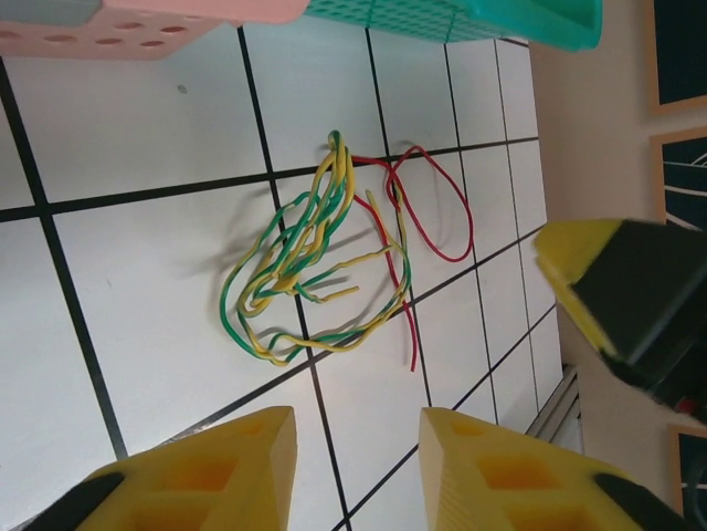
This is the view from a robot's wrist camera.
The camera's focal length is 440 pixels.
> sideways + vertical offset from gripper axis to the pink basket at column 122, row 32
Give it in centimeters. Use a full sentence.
The in-plane displacement from the gripper axis to the pink basket at column 122, row 32 amounts to 7.3 cm to the left and 7.8 cm up.
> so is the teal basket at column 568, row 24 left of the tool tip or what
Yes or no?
No.
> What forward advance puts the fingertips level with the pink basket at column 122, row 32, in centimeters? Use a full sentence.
To be level with the pink basket at column 122, row 32, the gripper must still advance 8.3 cm.
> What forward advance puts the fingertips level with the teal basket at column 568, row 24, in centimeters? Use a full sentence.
Only counting the approach direction, the teal basket at column 568, row 24 is forward of the fingertip plane by 20.7 cm.
